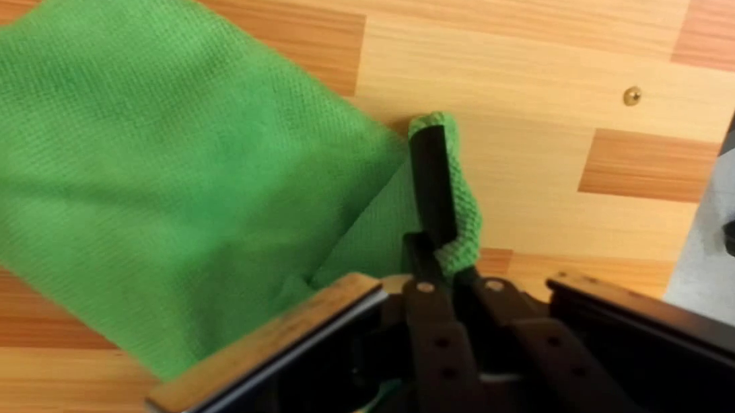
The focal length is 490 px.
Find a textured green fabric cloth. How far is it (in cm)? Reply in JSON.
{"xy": [159, 152], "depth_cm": 18.7}
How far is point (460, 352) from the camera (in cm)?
9.7
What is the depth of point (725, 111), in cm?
22.5
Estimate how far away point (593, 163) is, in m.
0.225
